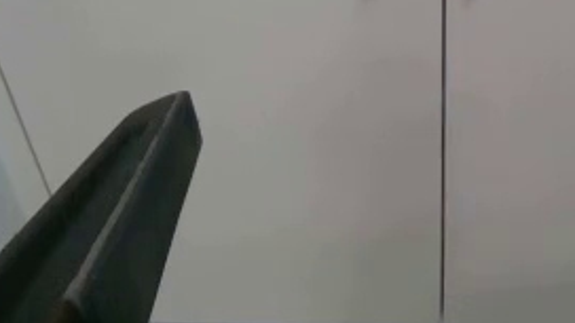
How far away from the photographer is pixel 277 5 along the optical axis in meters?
0.57

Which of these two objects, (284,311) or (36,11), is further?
(284,311)

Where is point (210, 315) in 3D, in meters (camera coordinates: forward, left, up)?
(0.839, 0.086, -0.182)

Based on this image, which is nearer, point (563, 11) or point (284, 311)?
point (563, 11)

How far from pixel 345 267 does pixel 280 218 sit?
9.5 centimetres

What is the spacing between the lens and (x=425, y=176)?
65.3 centimetres

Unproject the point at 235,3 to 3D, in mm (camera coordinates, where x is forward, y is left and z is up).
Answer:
(580, 40, 132)

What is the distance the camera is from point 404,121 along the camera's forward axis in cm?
61.8

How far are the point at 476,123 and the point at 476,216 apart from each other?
116 mm

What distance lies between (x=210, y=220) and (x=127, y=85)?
0.562ft

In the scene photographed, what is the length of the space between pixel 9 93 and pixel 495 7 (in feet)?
1.50

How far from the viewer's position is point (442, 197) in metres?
0.67

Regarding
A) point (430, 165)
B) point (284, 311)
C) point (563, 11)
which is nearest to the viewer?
point (563, 11)

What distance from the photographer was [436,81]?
586 millimetres

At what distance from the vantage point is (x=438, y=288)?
749mm

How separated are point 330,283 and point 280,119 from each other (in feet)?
0.74

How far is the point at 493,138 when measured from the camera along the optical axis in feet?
2.00

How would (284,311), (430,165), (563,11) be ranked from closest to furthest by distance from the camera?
(563,11)
(430,165)
(284,311)

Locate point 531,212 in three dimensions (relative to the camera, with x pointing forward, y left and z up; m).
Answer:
(0.656, -0.245, -0.051)

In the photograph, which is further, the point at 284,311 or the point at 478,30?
the point at 284,311

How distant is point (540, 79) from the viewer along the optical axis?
1.848 ft

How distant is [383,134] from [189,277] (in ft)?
1.00

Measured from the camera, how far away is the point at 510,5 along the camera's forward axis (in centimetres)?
52.8
